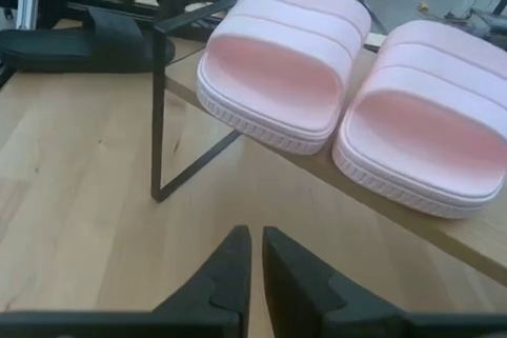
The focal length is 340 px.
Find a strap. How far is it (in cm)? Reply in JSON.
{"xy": [120, 40], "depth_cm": 47.3}
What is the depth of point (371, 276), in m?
0.34
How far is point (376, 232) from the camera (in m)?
0.38
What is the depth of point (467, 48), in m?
0.20
